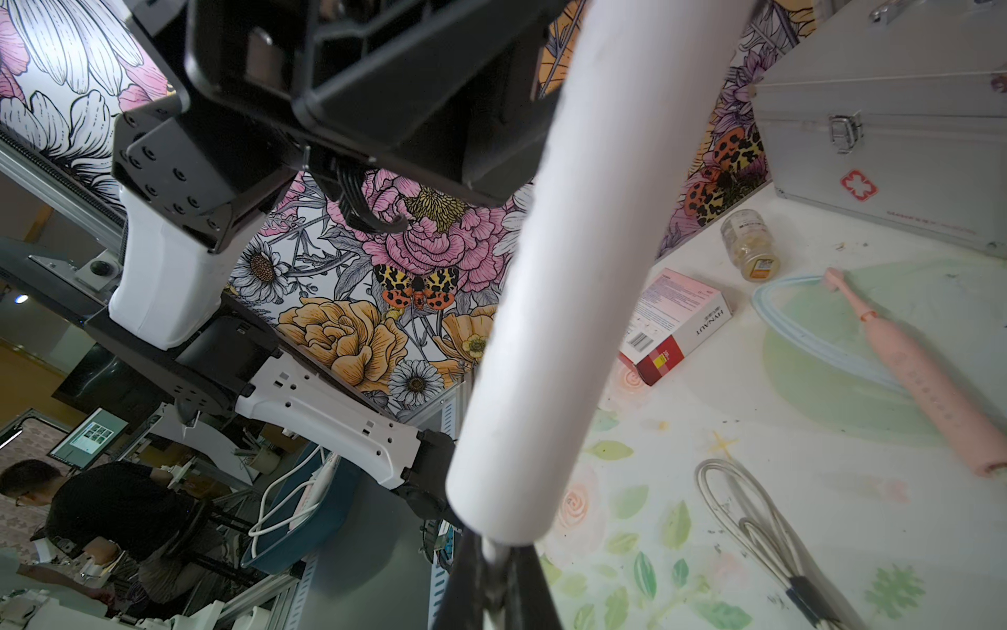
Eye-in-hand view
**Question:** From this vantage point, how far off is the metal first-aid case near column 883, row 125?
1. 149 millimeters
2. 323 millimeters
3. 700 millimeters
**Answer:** 2

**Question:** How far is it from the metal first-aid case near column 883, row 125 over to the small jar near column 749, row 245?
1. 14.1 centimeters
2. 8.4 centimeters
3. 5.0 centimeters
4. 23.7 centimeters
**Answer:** 1

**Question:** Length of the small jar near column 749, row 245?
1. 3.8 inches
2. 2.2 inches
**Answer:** 1

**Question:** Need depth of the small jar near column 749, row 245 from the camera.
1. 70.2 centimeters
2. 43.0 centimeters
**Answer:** 2

